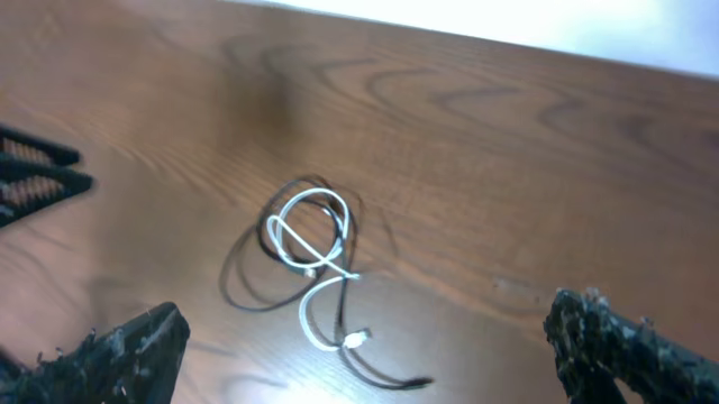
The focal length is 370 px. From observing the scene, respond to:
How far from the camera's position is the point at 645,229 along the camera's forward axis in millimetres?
392

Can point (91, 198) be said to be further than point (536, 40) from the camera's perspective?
Yes

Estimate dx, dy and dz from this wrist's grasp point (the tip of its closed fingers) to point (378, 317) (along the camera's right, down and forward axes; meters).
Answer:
(0.027, 0.110, 0.356)

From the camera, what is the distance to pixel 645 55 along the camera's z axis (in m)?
0.42

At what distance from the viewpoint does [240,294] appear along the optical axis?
512 millimetres

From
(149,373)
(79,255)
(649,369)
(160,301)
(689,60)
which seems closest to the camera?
(649,369)

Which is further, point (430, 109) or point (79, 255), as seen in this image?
point (79, 255)

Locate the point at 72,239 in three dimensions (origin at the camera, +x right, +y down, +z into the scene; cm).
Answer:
(-49.7, 6.9, 63.2)

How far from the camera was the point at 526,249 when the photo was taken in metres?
0.42

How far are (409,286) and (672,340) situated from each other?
0.879ft

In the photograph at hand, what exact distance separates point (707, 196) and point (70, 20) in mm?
1166

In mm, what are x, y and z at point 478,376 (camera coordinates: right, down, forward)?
(135, 196, 402)

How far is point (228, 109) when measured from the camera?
1.984 feet

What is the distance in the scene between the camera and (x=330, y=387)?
445 millimetres

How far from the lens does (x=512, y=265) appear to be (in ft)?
1.38

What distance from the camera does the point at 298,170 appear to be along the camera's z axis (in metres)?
0.54

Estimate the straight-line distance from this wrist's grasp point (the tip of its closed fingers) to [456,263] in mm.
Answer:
368

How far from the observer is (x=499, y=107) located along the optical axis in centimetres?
47.5

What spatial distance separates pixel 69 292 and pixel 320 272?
1.487 feet

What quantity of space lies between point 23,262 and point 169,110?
1.255ft

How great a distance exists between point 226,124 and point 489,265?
45.5 cm

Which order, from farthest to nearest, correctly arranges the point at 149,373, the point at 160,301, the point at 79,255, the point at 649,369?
the point at 79,255 > the point at 160,301 > the point at 149,373 > the point at 649,369

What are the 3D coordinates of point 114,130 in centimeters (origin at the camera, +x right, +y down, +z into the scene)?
(-45.0, -12.9, 67.2)

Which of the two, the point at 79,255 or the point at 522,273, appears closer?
the point at 522,273

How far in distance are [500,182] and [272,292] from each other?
1.090 ft

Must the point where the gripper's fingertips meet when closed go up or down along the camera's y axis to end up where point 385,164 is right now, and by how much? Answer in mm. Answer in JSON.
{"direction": "up", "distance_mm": 84}

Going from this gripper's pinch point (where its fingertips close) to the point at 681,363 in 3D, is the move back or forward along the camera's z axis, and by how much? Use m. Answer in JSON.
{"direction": "back", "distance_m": 0.036}
